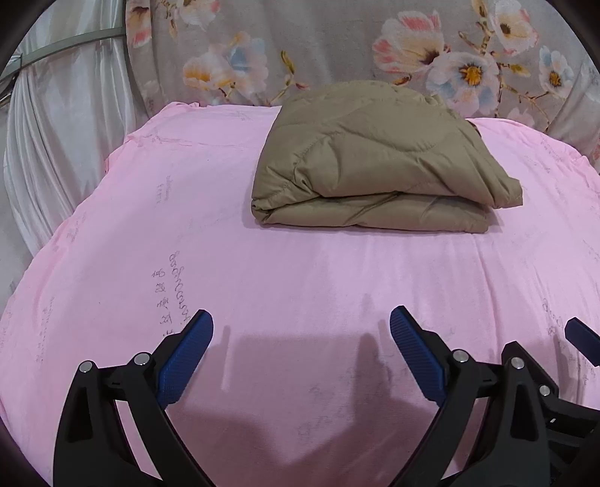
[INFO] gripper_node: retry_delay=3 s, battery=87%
- Checking: how far is the surface at (189, 360) from my camera right now?
- Approx. 80 mm.
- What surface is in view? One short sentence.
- It is a surface covered with a wrinkled pink cloth that has some dark writing on it.
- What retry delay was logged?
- 3 s
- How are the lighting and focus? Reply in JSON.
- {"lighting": "bright, with soft shadows", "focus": "mostly sharp"}
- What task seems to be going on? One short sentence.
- The robot seems to be folding or handling a puffy olive-tan item, which already looks folded.
- How far does the surface at (356, 296) lie from the point of view of this shot?
- Approx. 151 mm.
- Camera distance of the tan quilted jacket at (379, 157)?
- Approx. 161 mm.
